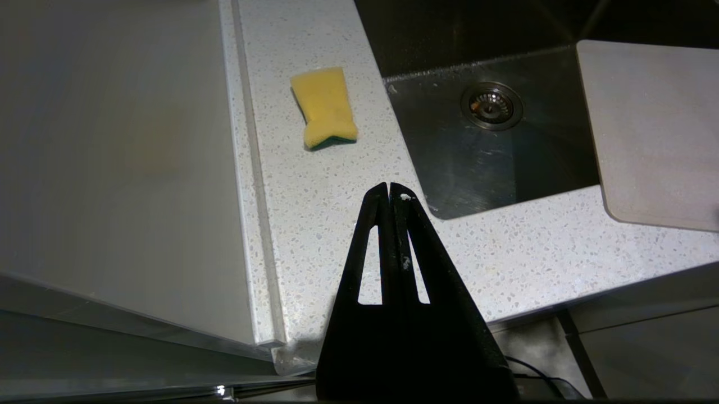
[request] Is the sponge small enough across to fit a 8.1 cm opening?
[reply] Yes
[request] Tell me how far into the scene the cutting board sits, measured from the camera.
[reply] 39.9 cm
